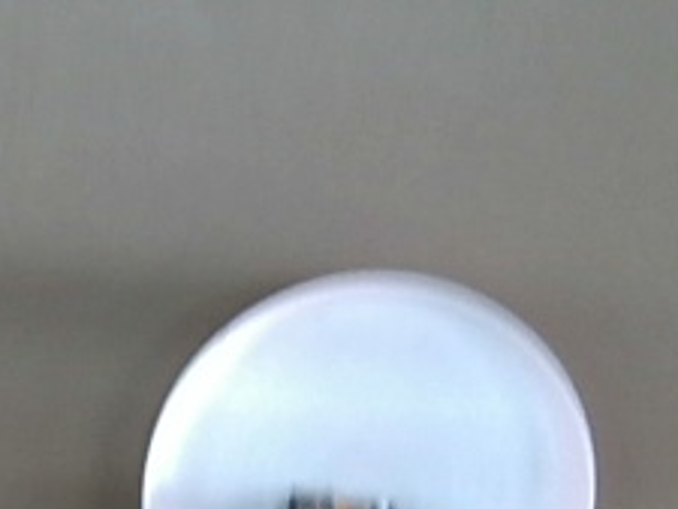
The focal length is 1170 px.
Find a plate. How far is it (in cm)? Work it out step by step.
Location: (399, 396)
Edges: (143, 493), (592, 493)
Span in pixels = 592 - 143 = 449 px
Actual span ~ 18.5 cm
Depth = focal length * actual span / span in pixels = 1170 * 18.5 / 449 = 48.2 cm
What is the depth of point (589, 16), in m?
0.451
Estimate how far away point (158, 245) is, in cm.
47.3
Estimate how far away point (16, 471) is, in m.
0.495
